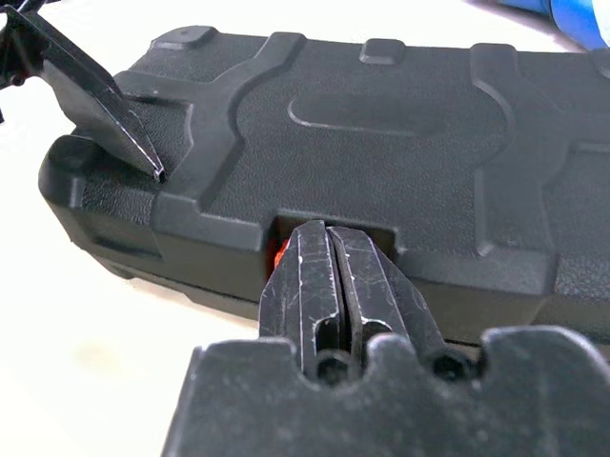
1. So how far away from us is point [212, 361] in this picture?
5 centimeters
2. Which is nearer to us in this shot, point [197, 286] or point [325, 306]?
point [325, 306]
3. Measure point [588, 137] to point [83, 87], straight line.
17 centimeters
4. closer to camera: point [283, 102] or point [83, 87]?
point [83, 87]
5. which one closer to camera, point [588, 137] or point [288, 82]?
point [588, 137]
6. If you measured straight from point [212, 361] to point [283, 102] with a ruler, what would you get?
12 centimeters
